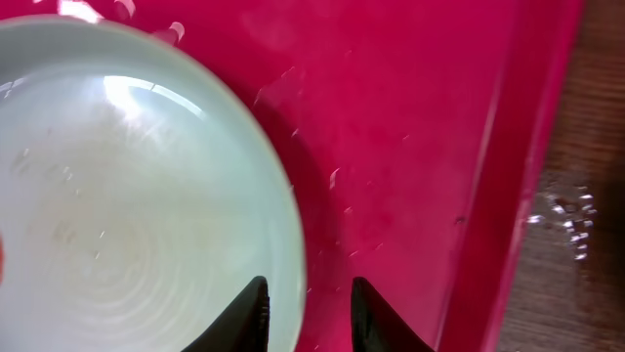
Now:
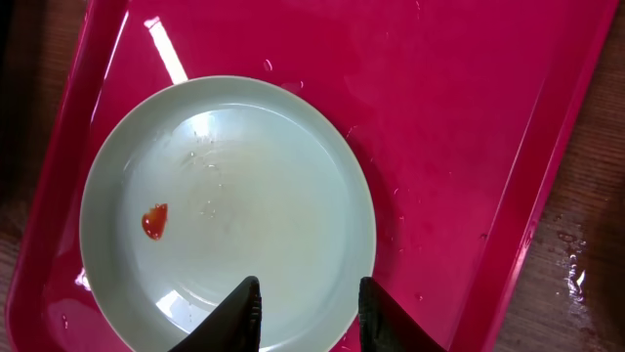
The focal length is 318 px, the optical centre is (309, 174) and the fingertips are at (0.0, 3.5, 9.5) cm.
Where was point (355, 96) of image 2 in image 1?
[261, 42]
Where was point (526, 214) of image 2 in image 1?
[516, 185]
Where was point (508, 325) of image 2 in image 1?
[503, 330]
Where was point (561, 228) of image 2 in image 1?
[558, 195]
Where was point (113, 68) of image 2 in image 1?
out of view
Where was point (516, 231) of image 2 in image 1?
[504, 209]
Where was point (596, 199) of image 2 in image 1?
[599, 151]
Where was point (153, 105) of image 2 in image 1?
out of view
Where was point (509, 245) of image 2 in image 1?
[498, 230]
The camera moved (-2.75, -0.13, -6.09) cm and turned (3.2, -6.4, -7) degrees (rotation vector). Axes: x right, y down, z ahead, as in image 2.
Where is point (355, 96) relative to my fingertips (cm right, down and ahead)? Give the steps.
Match in image 1: (261, 42)
Lens distortion: small
With the camera's turn undone = (261, 42) rotated by (-3.2, 6.4, 7) degrees = (312, 61)
Disparity in x = 312 - 355 = -43 px
Pixels from centre = 312 - 309 = 3 px
Depth = (focal length * move right - pixels from centre * move ahead) / disparity = (318 * (-2.75) - 3 * (-6.09)) / (-43) = (-874.5 - (-18.27)) / (-43) = -856.23 / (-43) = 19.9 cm
Right of the camera = (x - centre x) * depth / focal length = (355 - 309) * 19.9 / 318 = 2.9 cm
Down from the camera = (y - centre y) * depth / focal length = (96 - 174) * 19.9 / 318 = -4.9 cm
From the fingertips = (right, down, depth) - fingertips = (2.9, -4.9, 19.9) - (0.0, 3.5, 9.5) = (2.9, -8.4, 10.4) cm
Between the fingers? no
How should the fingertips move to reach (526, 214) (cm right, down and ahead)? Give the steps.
Match in image 1: (516, 185)
Lens distortion: small
With the camera's turn undone = (516, 185) rotated by (-3.2, 6.4, 7) degrees = (568, 234)
Disparity in x = 568 - 526 = 42 px
Pixels from centre = 568 - 309 = 259 px
Depth = (focal length * move right - pixels from centre * move ahead) / disparity = (318 * (-2.75) - 259 * (-6.09)) / 42 = (-874.5 - (-1577.31)) / 42 = 702.81 / 42 = 16.7 cm
Right of the camera = (x - centre x) * depth / focal length = (526 - 309) * 16.7 / 318 = 11.4 cm
Down from the camera = (y - centre y) * depth / focal length = (214 - 174) * 16.7 / 318 = 2.1 cm
From the fingertips = (right, down, depth) - fingertips = (11.4, 2.1, 16.7) - (0.0, 3.5, 9.5) = (11.4, -1.4, 7.2) cm
Between the fingers? no
